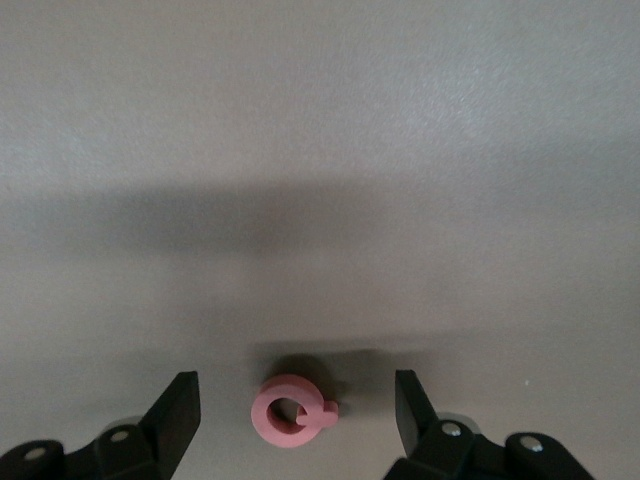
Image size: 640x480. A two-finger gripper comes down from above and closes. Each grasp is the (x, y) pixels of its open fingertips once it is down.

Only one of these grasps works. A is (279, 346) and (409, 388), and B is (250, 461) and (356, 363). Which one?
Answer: B

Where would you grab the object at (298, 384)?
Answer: [[231, 392], [360, 420]]

